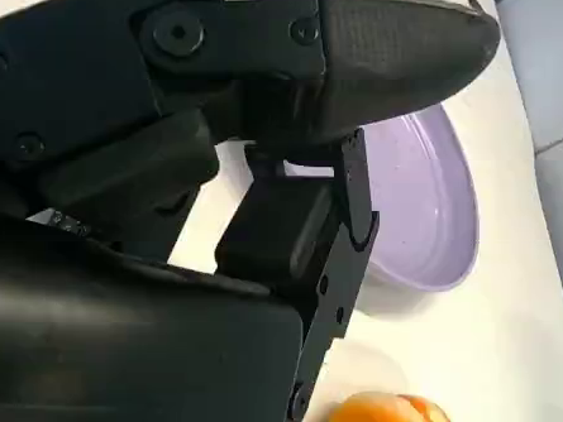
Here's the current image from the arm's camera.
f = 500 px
The depth of point x=39, y=67 is 0.07 m.
The camera's distance to point x=177, y=51 comes out to 0.07 m.
From the look of it, point x=67, y=4 is 0.07 m from the camera.
